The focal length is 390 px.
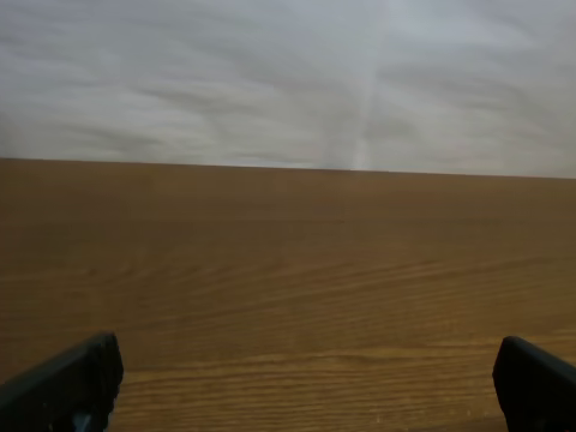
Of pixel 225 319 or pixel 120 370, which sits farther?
pixel 225 319

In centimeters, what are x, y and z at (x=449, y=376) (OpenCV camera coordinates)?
(13.3, 13.2, 31.2)

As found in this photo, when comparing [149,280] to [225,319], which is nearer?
[225,319]

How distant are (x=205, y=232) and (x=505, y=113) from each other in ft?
1.822

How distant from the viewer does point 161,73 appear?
54.9cm

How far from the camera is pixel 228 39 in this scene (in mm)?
539

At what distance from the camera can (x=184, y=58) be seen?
0.544 meters

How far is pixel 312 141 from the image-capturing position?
25.09 inches

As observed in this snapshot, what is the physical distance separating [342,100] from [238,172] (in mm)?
199

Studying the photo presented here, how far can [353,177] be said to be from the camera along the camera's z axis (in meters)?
0.651

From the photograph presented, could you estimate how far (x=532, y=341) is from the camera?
0.357 m

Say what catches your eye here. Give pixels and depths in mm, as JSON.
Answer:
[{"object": "pale wall", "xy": [312, 72], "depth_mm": 580}]

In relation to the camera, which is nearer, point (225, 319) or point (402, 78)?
point (225, 319)

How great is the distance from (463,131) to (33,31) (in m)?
0.657

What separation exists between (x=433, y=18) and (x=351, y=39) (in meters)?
0.129

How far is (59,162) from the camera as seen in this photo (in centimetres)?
57.5

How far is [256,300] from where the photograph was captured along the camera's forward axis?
0.369m

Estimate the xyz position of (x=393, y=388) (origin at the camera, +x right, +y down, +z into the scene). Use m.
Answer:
(0.082, 0.134, 0.298)
